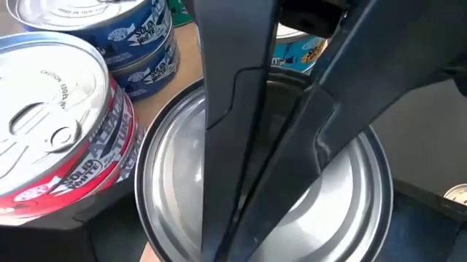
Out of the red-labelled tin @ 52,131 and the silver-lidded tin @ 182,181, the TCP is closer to the silver-lidded tin.
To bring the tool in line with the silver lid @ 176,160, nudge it left.
